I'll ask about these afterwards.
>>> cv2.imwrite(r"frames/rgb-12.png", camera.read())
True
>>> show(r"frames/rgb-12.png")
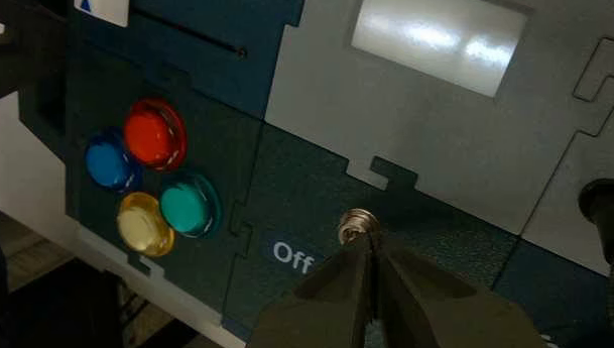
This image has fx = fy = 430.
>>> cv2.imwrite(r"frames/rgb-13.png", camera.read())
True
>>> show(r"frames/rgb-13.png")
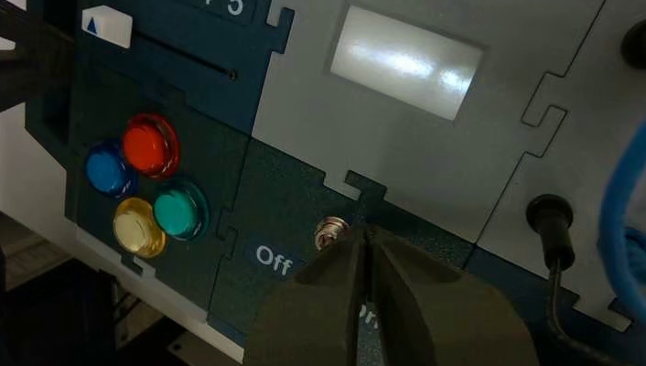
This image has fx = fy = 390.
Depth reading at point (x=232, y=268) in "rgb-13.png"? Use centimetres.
About 19 centimeters
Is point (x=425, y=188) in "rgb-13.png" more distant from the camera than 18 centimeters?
Nope
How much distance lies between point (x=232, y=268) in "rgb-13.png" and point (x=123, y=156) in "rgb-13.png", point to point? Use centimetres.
About 8 centimeters
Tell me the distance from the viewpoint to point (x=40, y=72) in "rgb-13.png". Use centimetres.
About 19 centimeters
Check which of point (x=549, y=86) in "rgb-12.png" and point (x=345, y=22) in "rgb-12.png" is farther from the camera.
Point (x=345, y=22) in "rgb-12.png"
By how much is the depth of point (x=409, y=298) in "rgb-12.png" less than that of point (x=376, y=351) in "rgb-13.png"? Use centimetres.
8 centimeters
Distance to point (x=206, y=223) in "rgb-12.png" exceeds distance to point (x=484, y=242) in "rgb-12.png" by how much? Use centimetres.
About 5 centimeters
